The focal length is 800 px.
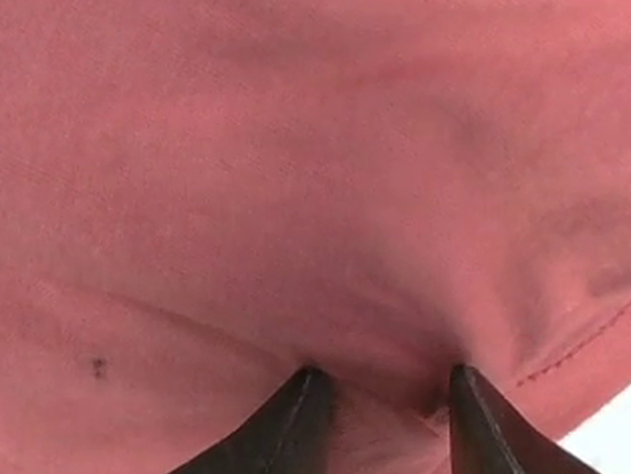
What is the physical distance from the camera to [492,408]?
112 millimetres

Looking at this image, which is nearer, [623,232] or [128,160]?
[128,160]

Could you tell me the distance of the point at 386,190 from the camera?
0.13 metres

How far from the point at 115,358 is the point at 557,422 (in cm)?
9.2

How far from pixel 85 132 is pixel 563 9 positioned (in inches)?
2.96

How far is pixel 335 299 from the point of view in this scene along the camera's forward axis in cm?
13.4

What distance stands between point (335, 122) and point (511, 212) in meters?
0.04

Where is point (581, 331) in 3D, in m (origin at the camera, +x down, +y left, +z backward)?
(0.019, -0.053, -0.153)

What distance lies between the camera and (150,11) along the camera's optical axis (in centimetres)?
11.3

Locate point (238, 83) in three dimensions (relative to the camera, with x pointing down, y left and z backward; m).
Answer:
(-0.022, 0.011, -0.120)

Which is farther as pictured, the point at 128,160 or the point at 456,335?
the point at 456,335

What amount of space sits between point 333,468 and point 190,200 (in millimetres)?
61

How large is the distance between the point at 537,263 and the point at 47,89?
3.35 inches

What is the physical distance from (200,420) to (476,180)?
6.4cm

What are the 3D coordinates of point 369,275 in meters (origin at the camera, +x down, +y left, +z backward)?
(0.006, -0.009, -0.133)

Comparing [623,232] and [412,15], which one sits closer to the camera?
[412,15]

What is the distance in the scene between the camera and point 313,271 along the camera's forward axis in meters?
0.13

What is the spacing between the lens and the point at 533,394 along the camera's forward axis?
0.16m

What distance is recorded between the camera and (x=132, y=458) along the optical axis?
0.470 feet

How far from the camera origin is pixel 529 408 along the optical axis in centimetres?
15.9

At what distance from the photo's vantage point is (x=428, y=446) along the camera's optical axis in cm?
15.2
